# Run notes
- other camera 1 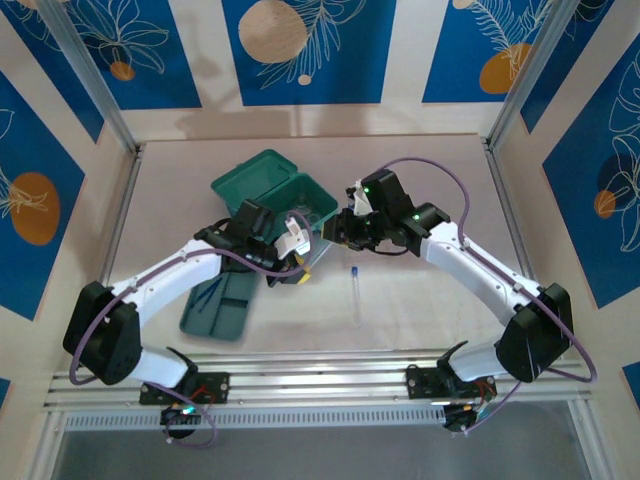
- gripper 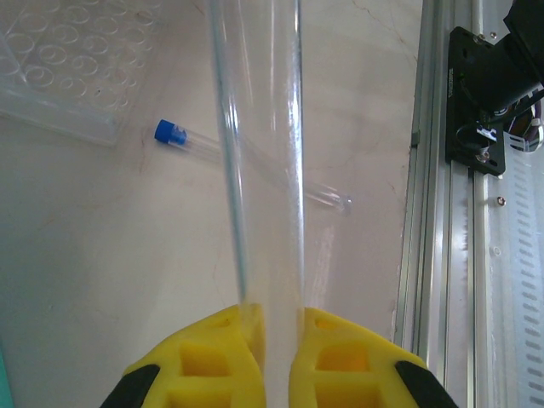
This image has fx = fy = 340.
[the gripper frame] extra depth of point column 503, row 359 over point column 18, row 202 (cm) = 7
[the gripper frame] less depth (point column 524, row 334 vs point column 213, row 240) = point column 213, row 240
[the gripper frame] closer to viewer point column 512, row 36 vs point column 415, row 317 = point column 415, row 317
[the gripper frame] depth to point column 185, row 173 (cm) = 25
